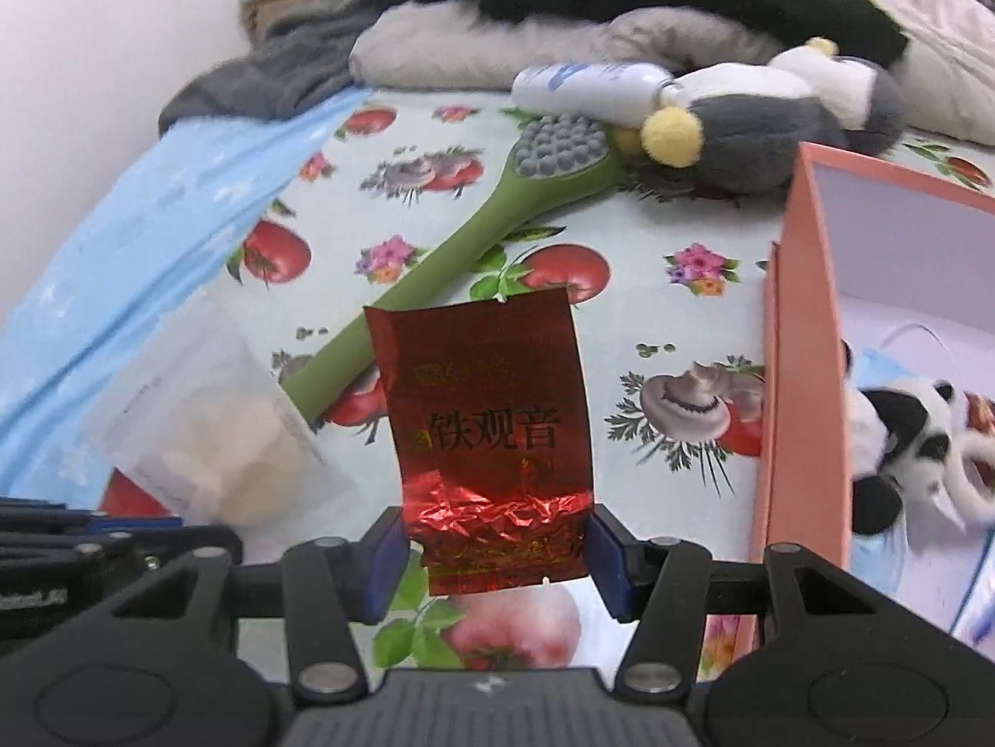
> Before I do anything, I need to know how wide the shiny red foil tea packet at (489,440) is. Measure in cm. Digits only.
4.5
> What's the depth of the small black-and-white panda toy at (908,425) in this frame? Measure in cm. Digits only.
21.7
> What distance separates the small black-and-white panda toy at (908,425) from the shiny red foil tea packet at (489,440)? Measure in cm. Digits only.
22.5
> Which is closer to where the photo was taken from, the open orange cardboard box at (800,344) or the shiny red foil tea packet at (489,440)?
shiny red foil tea packet
